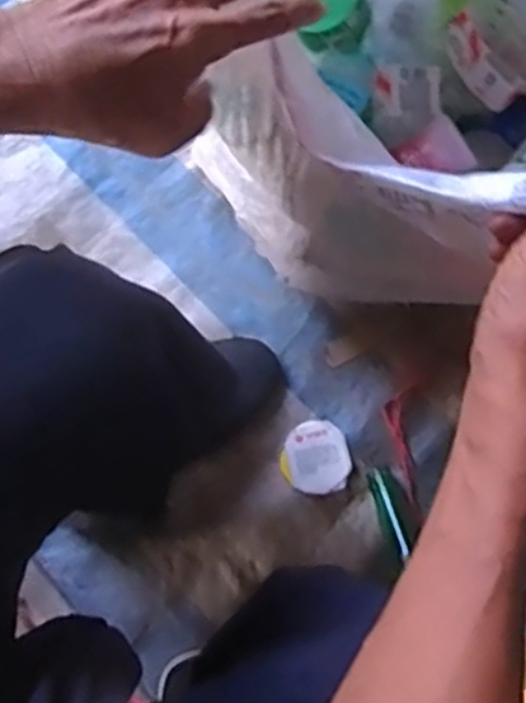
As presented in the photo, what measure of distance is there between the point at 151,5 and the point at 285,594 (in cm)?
35.1

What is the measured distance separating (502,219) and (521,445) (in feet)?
0.398

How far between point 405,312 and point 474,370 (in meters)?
0.445

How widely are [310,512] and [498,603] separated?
1.616ft

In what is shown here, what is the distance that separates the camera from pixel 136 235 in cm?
86.6

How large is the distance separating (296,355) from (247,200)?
213mm

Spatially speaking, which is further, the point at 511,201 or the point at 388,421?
the point at 388,421

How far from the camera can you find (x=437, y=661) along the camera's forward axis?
1.099 feet

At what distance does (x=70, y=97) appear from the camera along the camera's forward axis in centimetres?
36.7

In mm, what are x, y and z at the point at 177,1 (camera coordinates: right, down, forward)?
(-40, -167, 377)

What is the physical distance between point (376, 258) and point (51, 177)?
405mm

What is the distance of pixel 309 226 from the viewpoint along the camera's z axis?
25.39 inches

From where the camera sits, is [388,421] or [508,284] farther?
[388,421]

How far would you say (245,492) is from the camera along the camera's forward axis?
2.701ft

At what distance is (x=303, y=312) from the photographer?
83.9cm

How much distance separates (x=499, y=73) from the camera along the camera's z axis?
27.67 inches

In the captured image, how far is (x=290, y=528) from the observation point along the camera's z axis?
81.4cm

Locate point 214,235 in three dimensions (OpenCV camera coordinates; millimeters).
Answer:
(-51, -125, 864)

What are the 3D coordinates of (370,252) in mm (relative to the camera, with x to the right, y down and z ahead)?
(88, -81, 650)

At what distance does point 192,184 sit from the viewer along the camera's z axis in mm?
872
